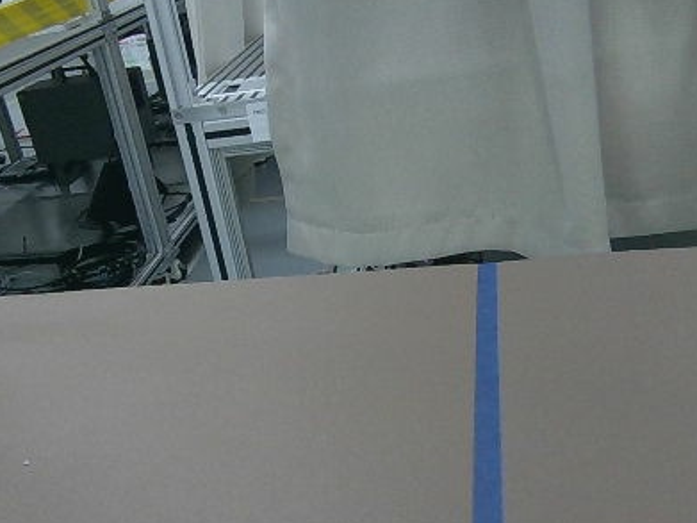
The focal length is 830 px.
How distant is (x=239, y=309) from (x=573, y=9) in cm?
57.7

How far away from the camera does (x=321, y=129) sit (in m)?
1.028

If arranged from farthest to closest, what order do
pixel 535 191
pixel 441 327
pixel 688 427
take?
1. pixel 535 191
2. pixel 441 327
3. pixel 688 427

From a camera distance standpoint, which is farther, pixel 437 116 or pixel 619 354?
pixel 437 116

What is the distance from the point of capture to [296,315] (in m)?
0.446

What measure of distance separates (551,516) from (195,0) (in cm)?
110.8

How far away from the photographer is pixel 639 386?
1.126 feet

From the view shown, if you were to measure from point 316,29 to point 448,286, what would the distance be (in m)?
0.618

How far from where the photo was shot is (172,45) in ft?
3.470

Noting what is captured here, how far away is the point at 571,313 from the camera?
40.3cm

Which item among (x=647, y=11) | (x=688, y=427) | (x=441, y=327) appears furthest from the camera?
(x=647, y=11)

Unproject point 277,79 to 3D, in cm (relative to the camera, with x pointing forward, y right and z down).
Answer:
(102.6, -8.9, -22.5)

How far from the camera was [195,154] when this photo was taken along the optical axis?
1108 mm

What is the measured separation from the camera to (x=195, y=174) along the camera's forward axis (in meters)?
1.123

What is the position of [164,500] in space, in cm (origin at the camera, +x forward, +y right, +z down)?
(32.5, -7.3, 9.5)

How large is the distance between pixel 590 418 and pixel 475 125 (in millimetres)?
732

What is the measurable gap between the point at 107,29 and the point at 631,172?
5.404 feet

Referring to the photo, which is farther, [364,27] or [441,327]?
[364,27]

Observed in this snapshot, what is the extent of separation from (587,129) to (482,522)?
70.6cm

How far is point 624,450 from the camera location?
0.310 metres

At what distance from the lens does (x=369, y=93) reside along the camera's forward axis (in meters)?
1.011

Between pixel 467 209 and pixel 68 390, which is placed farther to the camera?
pixel 467 209

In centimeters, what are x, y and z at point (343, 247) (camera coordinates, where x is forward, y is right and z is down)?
(109.0, -0.7, -1.9)
